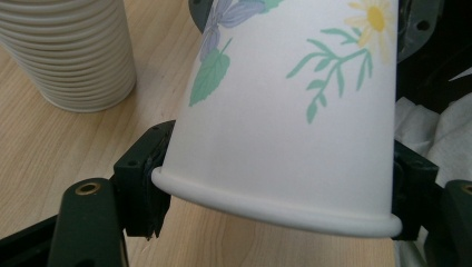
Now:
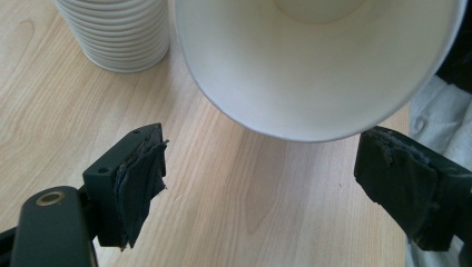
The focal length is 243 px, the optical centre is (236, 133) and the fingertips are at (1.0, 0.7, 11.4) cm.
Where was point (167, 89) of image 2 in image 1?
[133, 127]
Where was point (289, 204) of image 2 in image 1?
[270, 245]
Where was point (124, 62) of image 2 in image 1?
[85, 102]
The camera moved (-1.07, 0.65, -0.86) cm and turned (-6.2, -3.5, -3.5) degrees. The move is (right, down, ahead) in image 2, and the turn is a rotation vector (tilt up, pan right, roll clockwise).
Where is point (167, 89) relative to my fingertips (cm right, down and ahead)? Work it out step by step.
Match in image 1: (133, 127)
Lens distortion: small
With the camera's turn undone = (133, 127) rotated by (6.2, 3.5, 3.5) degrees = (151, 95)
Parallax in x = 151 - 167 = -16 px
Pixels from centre = 151 - 236 = -85 px
Depth = (focal length × move right - pixels from centre × move ahead) / parallax = (243 × (-1.07) - (-85) × (-0.86)) / (-16) = (-260.01 - 73.1) / (-16) = -333.11 / (-16) = 20.8 cm
Right of the camera = (x - centre x) × depth / focal length = (167 - 236) × 20.8 / 243 = -5.9 cm
Down from the camera = (y - centre y) × depth / focal length = (89 - 133) × 20.8 / 243 = -3.8 cm
Offset = (right, down, depth) - fingertips = (-5.9, -3.8, 20.8) - (1.0, 0.7, 11.4) = (-6.9, -4.5, 9.4) cm
Between the fingers? no
